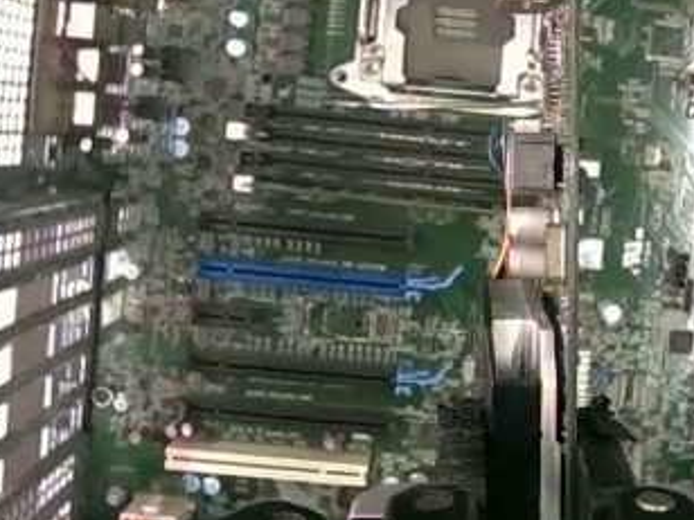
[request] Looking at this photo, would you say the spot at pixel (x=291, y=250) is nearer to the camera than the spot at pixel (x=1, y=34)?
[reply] Nope.
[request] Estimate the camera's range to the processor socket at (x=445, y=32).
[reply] 37 centimetres.
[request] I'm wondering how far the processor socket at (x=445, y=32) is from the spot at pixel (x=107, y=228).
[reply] 17 centimetres.
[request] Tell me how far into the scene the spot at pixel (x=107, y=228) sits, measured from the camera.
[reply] 41 centimetres.
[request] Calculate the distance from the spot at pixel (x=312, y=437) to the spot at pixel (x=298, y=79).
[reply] 16 centimetres.
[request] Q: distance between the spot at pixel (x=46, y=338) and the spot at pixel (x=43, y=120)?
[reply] 9 centimetres.
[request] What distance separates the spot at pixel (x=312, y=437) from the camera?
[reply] 41 centimetres.
